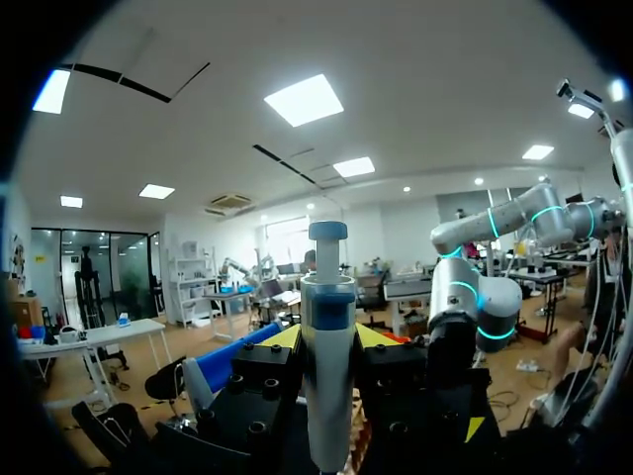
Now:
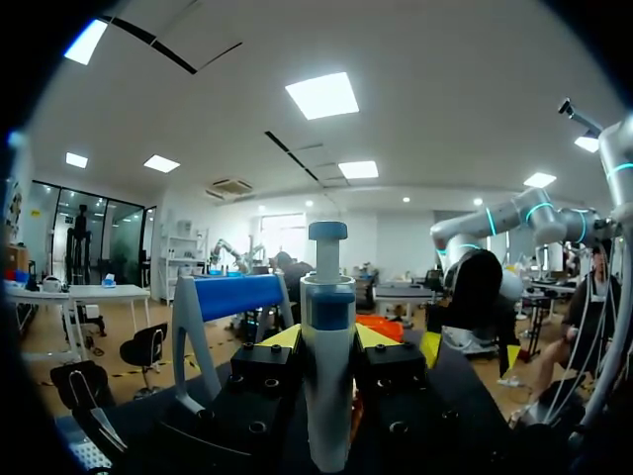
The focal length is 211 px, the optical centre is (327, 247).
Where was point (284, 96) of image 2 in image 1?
[264, 108]
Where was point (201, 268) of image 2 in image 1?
[213, 286]
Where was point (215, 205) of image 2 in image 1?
[217, 221]
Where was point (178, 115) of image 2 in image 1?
[163, 143]
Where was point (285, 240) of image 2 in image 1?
[292, 245]
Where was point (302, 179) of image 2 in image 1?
[299, 184]
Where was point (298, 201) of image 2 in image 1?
[299, 205]
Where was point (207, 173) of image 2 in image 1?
[203, 193]
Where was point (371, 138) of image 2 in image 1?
[361, 134]
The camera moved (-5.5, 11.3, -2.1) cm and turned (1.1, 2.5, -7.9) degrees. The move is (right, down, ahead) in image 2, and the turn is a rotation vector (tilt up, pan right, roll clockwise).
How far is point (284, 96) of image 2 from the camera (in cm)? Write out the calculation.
Same point in image 1: (264, 108)
Lens distortion: too large to triangulate
Estimated depth ≈ 168.5 cm
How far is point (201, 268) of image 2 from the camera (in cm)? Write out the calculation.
Same point in image 1: (213, 286)
Lens distortion: too large to triangulate
Estimated depth ≈ 442.4 cm
